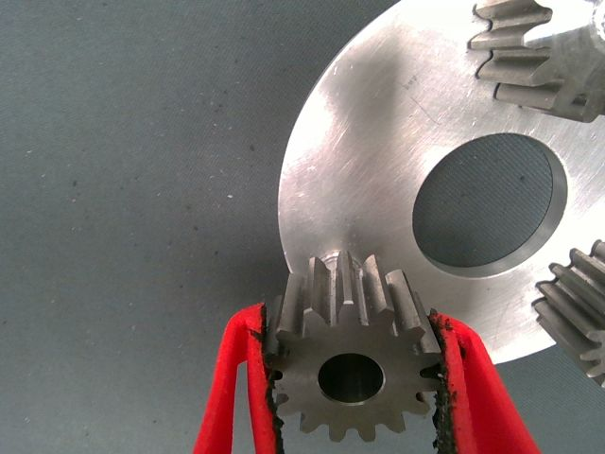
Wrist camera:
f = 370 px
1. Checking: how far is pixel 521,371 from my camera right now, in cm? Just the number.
16.4
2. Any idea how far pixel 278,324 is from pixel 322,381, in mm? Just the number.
18
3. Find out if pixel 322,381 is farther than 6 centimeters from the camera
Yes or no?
Yes
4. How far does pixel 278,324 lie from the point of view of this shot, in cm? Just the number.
8.2
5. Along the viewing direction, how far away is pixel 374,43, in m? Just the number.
0.102
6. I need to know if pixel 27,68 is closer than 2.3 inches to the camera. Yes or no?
No
